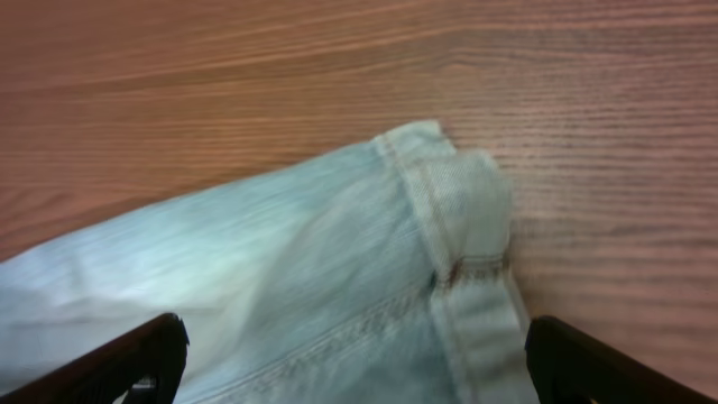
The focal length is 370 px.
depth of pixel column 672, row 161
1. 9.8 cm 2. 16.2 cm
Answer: 2
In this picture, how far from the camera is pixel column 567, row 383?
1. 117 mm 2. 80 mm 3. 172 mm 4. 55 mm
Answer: 2
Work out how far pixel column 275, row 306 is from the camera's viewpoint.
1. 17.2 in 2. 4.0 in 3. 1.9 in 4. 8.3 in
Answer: 4
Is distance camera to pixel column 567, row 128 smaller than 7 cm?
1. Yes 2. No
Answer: 2
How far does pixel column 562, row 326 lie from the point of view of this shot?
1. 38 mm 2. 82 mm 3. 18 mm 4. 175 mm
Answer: 2
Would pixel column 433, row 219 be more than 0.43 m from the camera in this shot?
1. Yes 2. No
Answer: 2
